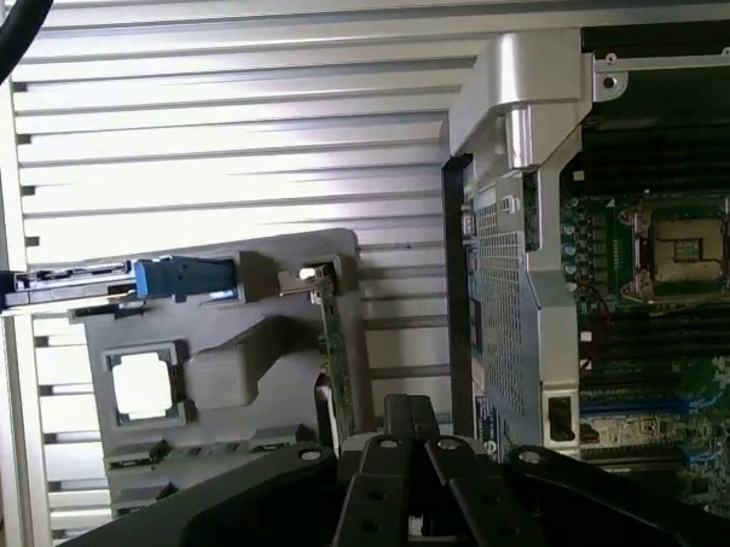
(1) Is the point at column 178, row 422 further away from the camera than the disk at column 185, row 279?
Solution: yes
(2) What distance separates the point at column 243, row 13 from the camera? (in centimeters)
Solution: 36.8
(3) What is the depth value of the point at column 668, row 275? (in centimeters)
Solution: 35.1
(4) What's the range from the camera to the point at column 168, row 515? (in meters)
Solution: 0.082
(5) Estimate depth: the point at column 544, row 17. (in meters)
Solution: 0.359
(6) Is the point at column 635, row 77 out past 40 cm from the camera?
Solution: no
